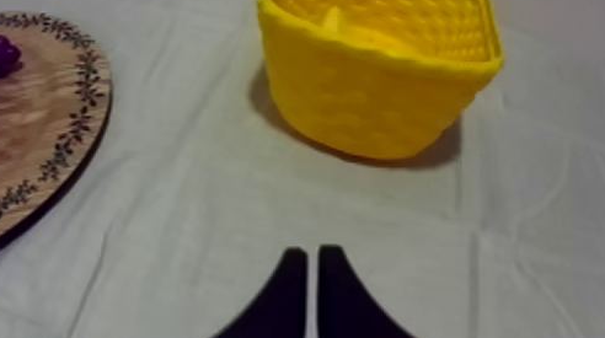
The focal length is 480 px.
**What depth does the camera see the basket @ (371, 96) at?**
It's about 30.9cm away.

**Which would the camera see as farther away: pixel (555, 177) or pixel (279, 248)?**
The more distant is pixel (555, 177).

